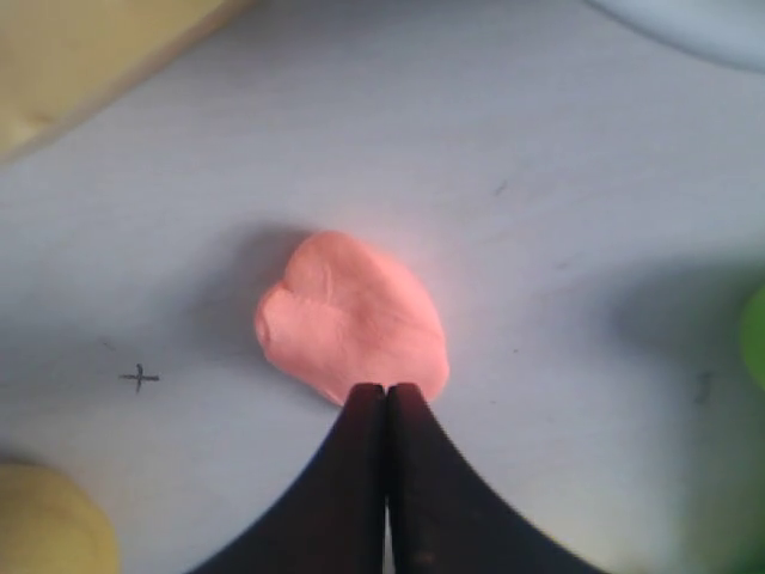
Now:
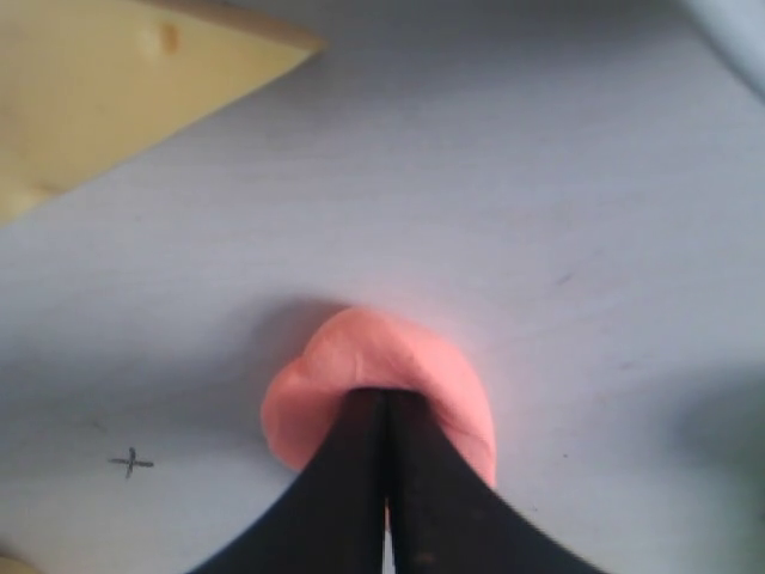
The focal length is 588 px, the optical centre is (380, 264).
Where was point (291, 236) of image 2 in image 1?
[257, 165]
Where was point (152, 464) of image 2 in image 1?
[158, 378]
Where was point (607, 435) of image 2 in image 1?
[551, 331]
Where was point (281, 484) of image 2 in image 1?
[271, 391]
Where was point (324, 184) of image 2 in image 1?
[281, 116]
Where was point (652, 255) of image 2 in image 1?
[573, 163]
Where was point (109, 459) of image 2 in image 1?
[120, 375]
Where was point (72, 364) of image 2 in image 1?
[81, 291]
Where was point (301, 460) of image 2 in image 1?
[282, 362]
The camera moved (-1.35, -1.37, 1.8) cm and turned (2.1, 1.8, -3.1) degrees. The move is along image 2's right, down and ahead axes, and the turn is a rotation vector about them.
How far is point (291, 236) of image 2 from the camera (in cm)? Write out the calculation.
Match in image 1: (257, 165)
Lens distortion: small
Without the rotation = (257, 165) rotated by (-2.1, -1.8, 3.1) degrees = (243, 179)
Disparity in y = 179 − 236 = -57 px
Pixels from centre = 179 − 264 = -85 px
Depth = (focal length × move down − pixels from centre × move ahead) / disparity = (588 × (-1.37) − (-85) × 1.8) / (-57) = (-805.56 − (-153)) / (-57) = -652.56 / (-57) = 11.4 cm
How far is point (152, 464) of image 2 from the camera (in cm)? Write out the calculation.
Match in image 1: (158, 378)
Lens distortion: small
Without the rotation = (158, 378) rotated by (-2.1, -1.8, 3.1) degrees = (128, 389)
Disparity in y = 389 − 464 = -75 px
Pixels from centre = 389 − 264 = 125 px
Depth = (focal length × move down − pixels from centre × move ahead) / disparity = (588 × (-1.37) − 125 × 1.8) / (-75) = (-805.56 − 225) / (-75) = -1030.56 / (-75) = 13.7 cm
